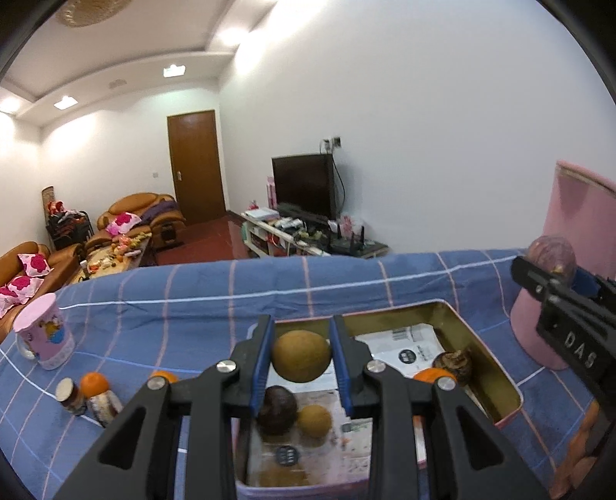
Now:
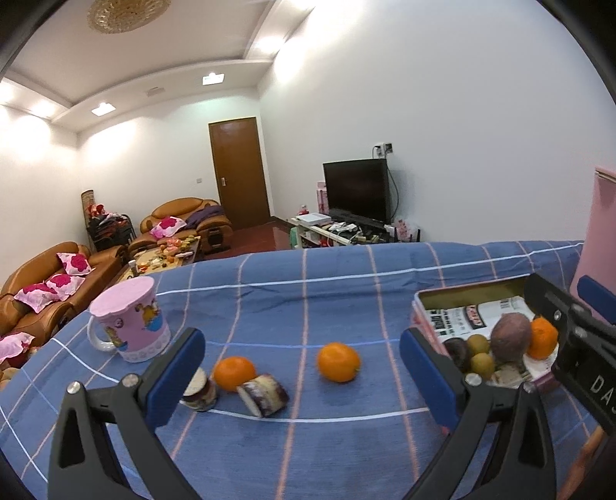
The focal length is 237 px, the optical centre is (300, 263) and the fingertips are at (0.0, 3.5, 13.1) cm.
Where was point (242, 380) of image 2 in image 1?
[96, 394]
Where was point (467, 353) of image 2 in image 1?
[287, 405]
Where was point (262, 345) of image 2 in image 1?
[128, 362]
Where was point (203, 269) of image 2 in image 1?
[101, 284]
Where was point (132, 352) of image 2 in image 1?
[44, 361]
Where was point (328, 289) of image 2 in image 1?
[186, 311]
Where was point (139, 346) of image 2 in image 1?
[48, 356]
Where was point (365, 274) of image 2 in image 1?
[220, 296]
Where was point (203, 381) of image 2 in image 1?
[69, 391]
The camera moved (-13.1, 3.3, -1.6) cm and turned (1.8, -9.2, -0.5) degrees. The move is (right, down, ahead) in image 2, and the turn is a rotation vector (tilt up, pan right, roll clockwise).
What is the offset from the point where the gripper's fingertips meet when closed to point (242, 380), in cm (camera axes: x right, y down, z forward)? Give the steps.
Match in image 1: (96, 394)
Lens distortion: too large to triangulate
Depth ~ 18.2 cm
Right of the camera ~ -5.0 cm
Down from the camera ~ 10.2 cm
Offset = (right, down, depth) - fingertips = (-5.0, 10.2, 18.2) - (0.0, 3.5, 13.1) = (-5.0, 6.7, 5.1) cm
Is that point where the fingertips would close? no
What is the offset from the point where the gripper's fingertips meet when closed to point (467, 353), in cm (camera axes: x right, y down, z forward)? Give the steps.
Match in image 1: (287, 405)
Lens distortion: too large to triangulate
Depth ~ 15.7 cm
Right of the camera ~ 14.5 cm
Down from the camera ~ 7.9 cm
Offset = (right, down, depth) - fingertips = (14.5, 7.9, 15.7) - (0.0, 3.5, 13.1) = (14.5, 4.4, 2.6) cm
Is that point where the fingertips would close? no
